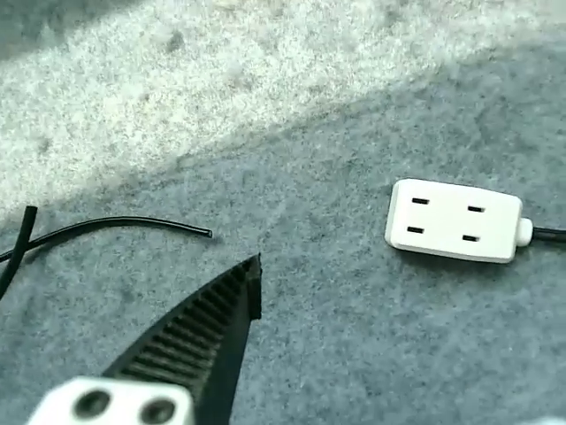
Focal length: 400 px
How far away from the viewer does the surface at (x=302, y=301) sit (mm)? Roughly is fine. Just the number.
189
If I'm looking through this camera, how far away is the surface at (x=487, y=127) (mm)? Roughly is fine. Just the number.
178
Where along the depth axis is the surface at (x=387, y=158), counting from the camera (mm)? Roughly is fine. Just the number.
184
What's farther from the viewpoint: the surface at (x=493, y=184) or the surface at (x=96, y=173)?
surface at (x=96, y=173)
does the surface at (x=344, y=44) exceed 460 millimeters in distance from the camera
True or false?
false
At what distance from the camera does the surface at (x=131, y=213) appear (mm)? Roughly is fine. Just the number.
202
Can you measure the surface at (x=302, y=301) to the surface at (x=387, y=158) (mm)? Roughly is fine. Just the number.
78
